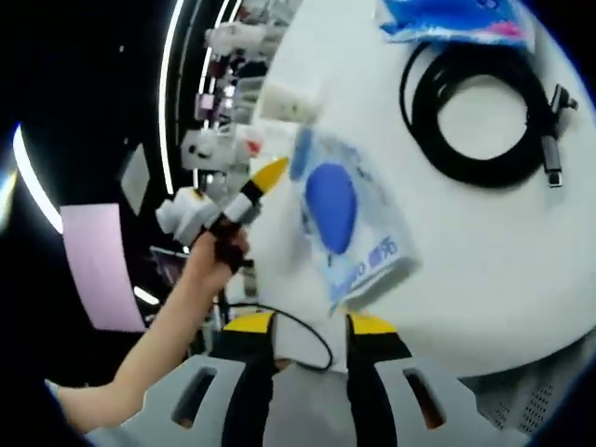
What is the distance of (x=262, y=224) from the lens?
55.6 centimetres

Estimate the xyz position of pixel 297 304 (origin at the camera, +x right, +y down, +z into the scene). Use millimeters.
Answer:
(-17, 126, 308)

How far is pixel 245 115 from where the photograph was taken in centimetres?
278.4

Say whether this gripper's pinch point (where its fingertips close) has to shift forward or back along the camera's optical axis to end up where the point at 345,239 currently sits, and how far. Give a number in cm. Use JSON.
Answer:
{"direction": "forward", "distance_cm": 5.7}

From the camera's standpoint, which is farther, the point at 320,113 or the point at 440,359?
the point at 320,113

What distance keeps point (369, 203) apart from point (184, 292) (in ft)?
0.841

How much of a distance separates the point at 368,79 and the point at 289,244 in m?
0.285

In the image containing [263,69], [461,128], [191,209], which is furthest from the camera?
[263,69]

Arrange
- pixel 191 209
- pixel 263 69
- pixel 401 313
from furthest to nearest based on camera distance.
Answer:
pixel 263 69
pixel 191 209
pixel 401 313

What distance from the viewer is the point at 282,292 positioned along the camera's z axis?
0.376 m

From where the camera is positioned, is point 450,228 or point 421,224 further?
point 421,224

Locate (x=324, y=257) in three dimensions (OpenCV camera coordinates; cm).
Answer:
(1.9, 3.4, 22.0)

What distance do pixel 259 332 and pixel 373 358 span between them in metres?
0.054

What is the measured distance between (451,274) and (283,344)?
15.01 inches

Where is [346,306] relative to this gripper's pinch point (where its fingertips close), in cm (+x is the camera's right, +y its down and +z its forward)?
(2.9, 2.8, 6.4)

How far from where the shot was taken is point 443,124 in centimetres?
9.7

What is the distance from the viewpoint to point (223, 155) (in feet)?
10.186

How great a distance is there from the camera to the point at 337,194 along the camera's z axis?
0.637 feet

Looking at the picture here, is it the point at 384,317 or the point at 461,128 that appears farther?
the point at 384,317

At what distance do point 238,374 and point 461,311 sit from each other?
12.2cm

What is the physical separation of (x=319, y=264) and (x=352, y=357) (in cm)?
15.2

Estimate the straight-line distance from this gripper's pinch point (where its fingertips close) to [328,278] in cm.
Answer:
7.1

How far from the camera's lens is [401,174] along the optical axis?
137 mm

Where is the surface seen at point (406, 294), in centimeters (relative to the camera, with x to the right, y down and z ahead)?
(7.3, 5.0, 12.7)

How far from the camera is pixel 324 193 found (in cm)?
21.6

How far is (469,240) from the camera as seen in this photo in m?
0.087

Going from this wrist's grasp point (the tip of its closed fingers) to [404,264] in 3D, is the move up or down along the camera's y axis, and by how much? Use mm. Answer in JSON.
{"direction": "up", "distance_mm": 28}
